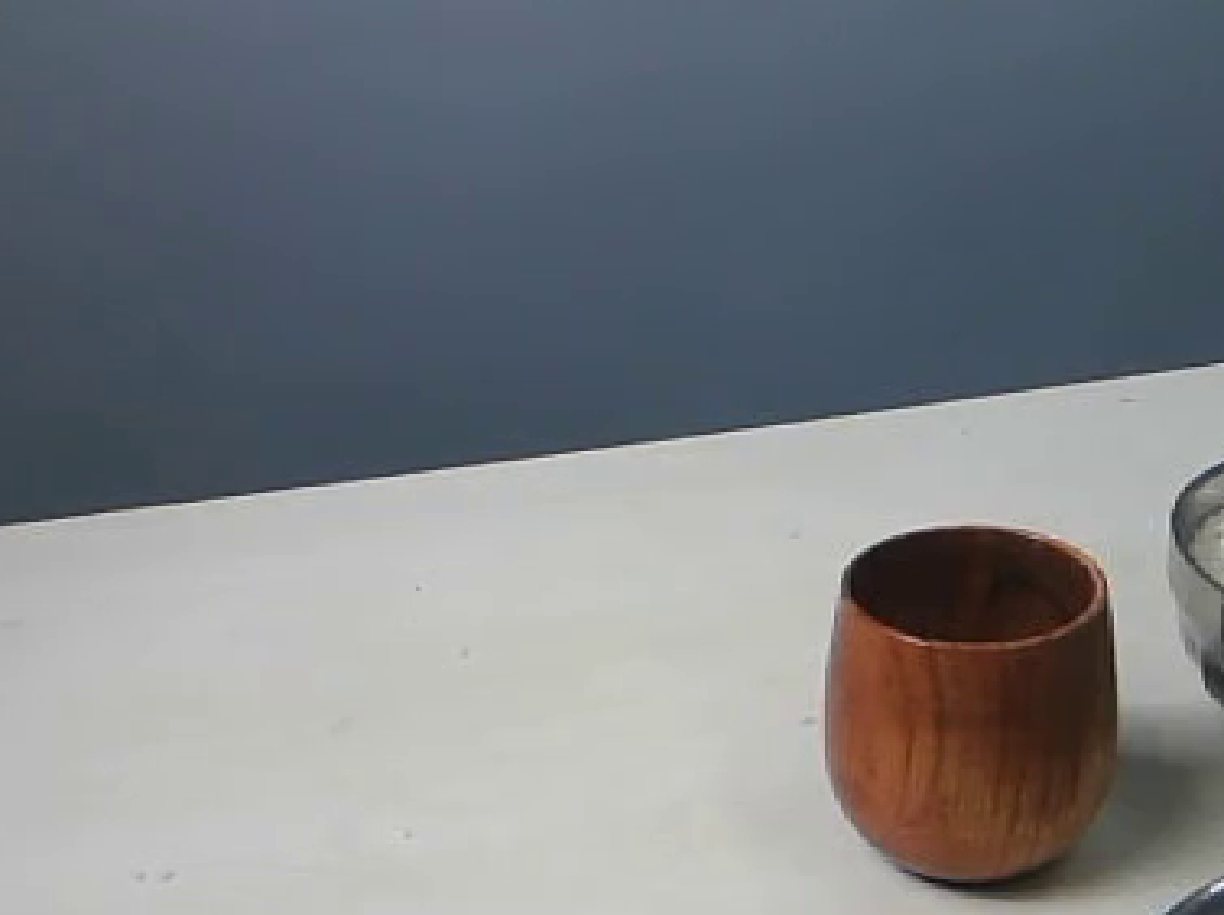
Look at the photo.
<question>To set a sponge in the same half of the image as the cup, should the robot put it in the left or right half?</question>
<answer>right</answer>
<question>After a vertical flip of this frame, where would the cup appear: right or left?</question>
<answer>right</answer>
